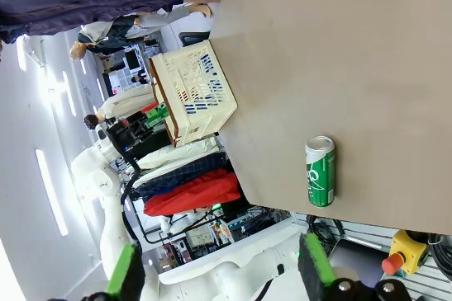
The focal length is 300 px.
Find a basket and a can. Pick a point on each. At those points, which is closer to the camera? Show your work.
Basket: pixel (191, 84), depth ≈ 88.0 cm
Can: pixel (320, 148), depth ≈ 48.9 cm
Comparison: 48.9 < 88.0
Answer: can
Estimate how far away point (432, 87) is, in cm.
26.3
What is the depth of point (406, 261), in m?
0.502
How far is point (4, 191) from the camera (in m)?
2.103
